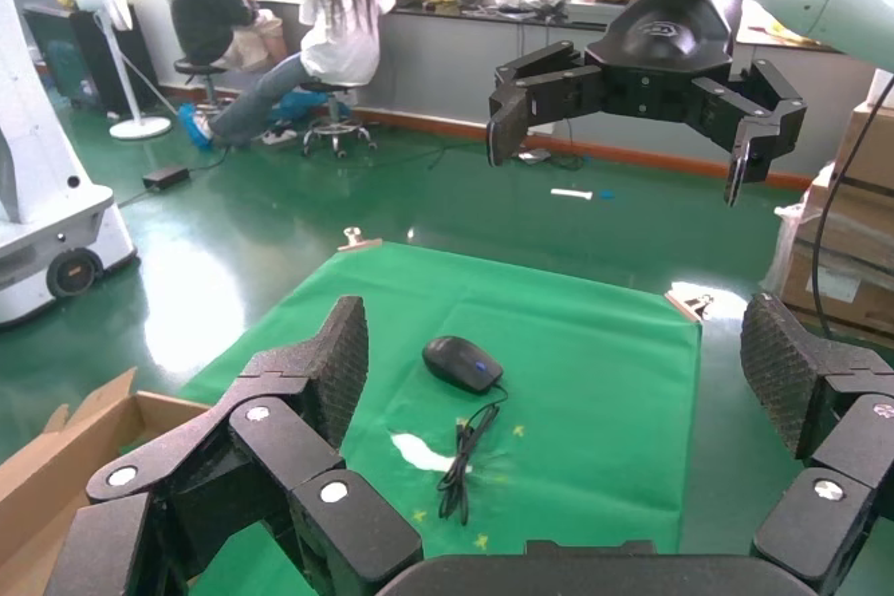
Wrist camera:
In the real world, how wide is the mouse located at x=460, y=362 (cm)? about 5.8 cm
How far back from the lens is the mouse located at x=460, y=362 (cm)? about 70.3 cm
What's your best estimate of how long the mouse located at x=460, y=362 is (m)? about 0.098 m
